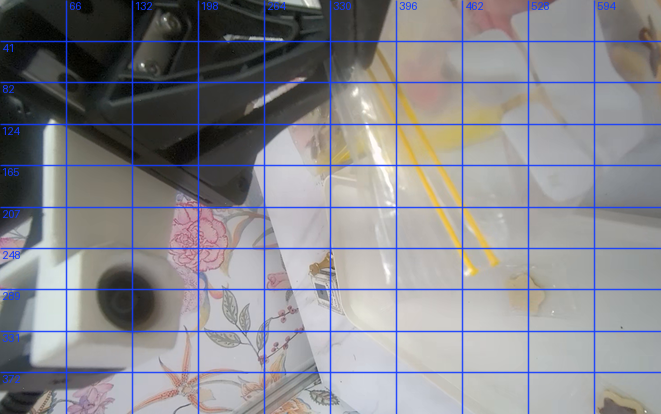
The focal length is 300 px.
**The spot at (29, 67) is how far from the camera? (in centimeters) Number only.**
10.2

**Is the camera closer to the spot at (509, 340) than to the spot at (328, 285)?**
yes

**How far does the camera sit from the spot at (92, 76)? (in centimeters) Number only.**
11.4

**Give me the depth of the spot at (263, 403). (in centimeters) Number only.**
74.5

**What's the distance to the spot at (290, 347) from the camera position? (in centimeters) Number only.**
80.5

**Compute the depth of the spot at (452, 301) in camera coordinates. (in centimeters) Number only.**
30.6

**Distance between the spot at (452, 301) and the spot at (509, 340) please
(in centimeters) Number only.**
6.1

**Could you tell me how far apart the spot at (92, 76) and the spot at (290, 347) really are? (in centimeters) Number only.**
79.5

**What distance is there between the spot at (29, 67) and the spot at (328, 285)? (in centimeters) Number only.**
45.7

